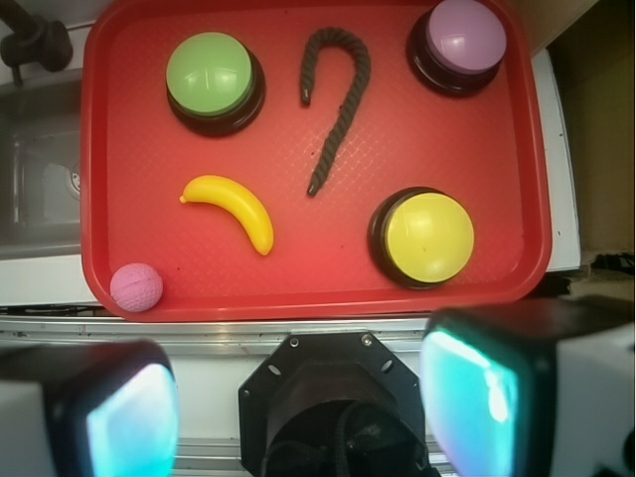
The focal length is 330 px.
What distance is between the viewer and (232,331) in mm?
296

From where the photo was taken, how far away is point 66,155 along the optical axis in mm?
309

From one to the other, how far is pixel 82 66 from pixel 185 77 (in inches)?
5.35

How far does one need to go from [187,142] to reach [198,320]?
16.4cm

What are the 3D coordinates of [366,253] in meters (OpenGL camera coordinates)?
(0.058, -0.010, -0.300)

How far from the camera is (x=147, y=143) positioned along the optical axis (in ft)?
0.993

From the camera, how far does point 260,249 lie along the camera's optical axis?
0.944ft

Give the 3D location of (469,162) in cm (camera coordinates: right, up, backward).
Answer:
(15.8, 7.6, -30.3)

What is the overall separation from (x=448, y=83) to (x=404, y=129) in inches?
2.35

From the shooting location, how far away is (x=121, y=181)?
0.302m

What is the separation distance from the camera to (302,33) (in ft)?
1.008

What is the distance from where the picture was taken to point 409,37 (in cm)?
30.4

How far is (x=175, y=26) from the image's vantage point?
0.308 meters

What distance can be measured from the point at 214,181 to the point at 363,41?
0.197 metres

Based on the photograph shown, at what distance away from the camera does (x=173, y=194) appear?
0.987 feet

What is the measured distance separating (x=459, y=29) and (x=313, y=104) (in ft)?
0.478

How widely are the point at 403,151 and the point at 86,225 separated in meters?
0.298

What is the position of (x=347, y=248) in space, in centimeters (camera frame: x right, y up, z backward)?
(4.1, -0.5, -30.0)
